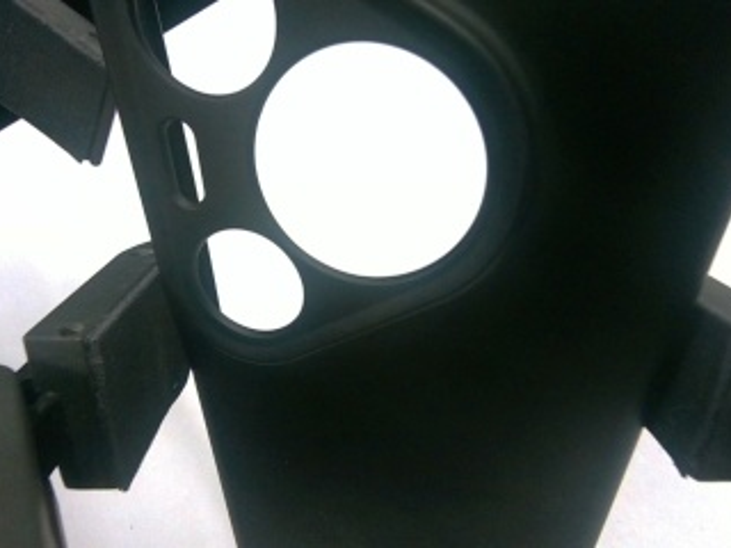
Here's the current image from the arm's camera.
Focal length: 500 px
proximity winner pixel 633,473 vs the case located at 508,343: The case located at 508,343
the case located at 508,343 to pixel 147,275 dist: 6 cm
depth reading for pixel 247,373: 8 cm
pixel 524,172 distance to camera: 7 cm
pixel 204,115 distance to camera: 7 cm
pixel 633,473 distance from pixel 620,156: 15 cm
range to pixel 458,316: 8 cm
